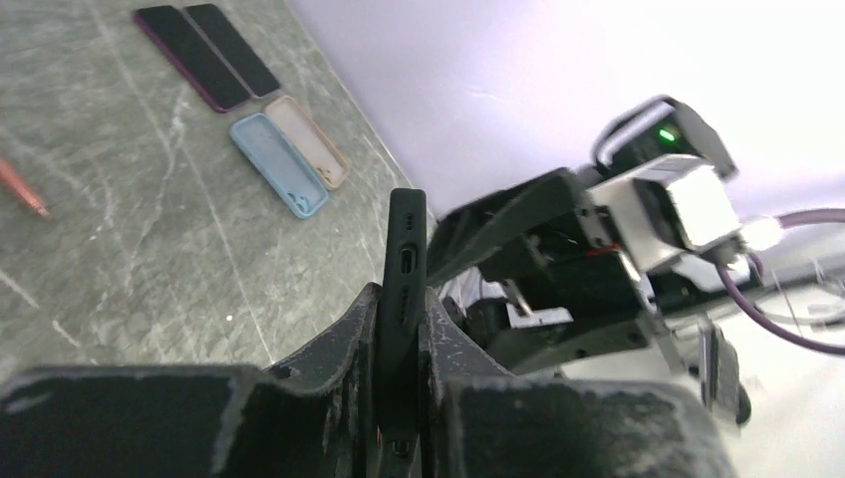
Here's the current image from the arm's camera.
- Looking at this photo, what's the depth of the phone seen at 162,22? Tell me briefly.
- About 0.529 metres from the camera.
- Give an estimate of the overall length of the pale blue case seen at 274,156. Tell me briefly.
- Roughly 0.157 metres at its longest.
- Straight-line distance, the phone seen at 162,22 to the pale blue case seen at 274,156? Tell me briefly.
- Straight line: 0.206 metres.
